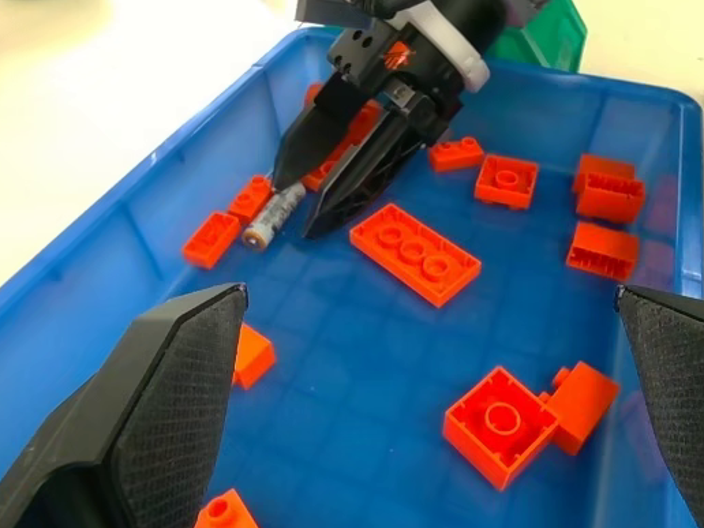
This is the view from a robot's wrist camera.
distant one of the surface at (306, 183), the surface at (467, 437) ... the surface at (306, 183)
the surface at (684, 303) z distance from camera ... 3.3 inches
the surface at (317, 382) depth ... 8.8 inches
